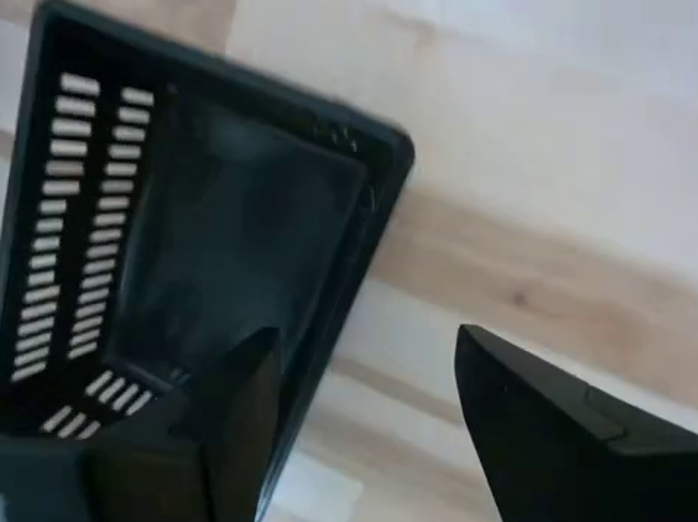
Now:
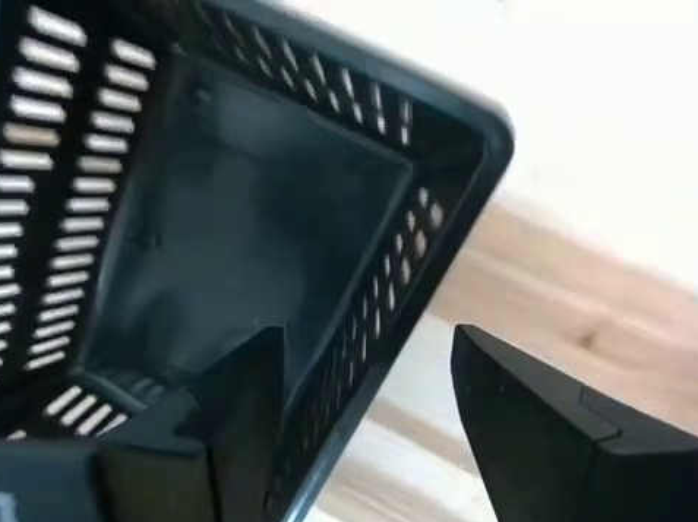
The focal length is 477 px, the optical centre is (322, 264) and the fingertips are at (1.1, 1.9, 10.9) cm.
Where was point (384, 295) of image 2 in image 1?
[343, 276]
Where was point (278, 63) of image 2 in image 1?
[245, 98]
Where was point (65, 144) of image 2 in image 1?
[90, 172]
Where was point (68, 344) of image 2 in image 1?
[99, 336]
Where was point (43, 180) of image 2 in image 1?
[75, 202]
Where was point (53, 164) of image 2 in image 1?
[81, 189]
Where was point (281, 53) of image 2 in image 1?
[244, 92]
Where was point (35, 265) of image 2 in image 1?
[72, 271]
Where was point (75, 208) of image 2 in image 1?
[100, 222]
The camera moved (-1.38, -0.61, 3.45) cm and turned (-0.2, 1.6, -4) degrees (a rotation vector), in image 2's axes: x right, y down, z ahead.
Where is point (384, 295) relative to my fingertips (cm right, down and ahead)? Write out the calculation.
Match in image 1: (343, 276)
Lens distortion: small
Without the rotation = (343, 276) rotated by (0.2, -1.6, 4) degrees = (329, 275)
Disparity in x = 329 - 384 = -55 px
Pixels from centre = 329 - 322 = 7 px
Depth = (focal length · move right - pixels from centre · move ahead) / disparity = (477 · (-1.38) - 7 · 3.45) / (-55) = (-658.26 - 24.15) / (-55) = -682.41 / (-55) = 12.4 cm
Right of the camera = (x - centre x) · depth / focal length = (384 - 322) · 12.4 / 477 = 1.6 cm
Down from the camera = (y - centre y) · depth / focal length = (295 - 264) · 12.4 / 477 = 0.8 cm
From the fingertips = (right, down, depth) - fingertips = (1.6, 0.8, 12.4) - (1.1, 1.9, 10.9) = (0.5, -1.1, 1.5) cm
If I closed now, would that point be between the fingertips? no
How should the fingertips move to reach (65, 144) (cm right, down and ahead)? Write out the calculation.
Match in image 1: (90, 172)
Lens distortion: small, but the point shifts too little to triangulate reliably
Depth by eye ≈ 14.3 cm
Right of the camera = (x - centre x) · depth / focal length = (65 - 322) · 14.3 / 477 = -7.7 cm
Down from the camera = (y - centre y) · depth / focal length = (144 - 264) · 14.3 / 477 = -3.6 cm
From the fingertips = (right, down, depth) - fingertips = (-7.7, -3.6, 14.3) - (1.1, 1.9, 10.9) = (-8.8, -5.5, 3.4) cm
If I closed now, would that point be between the fingertips? no
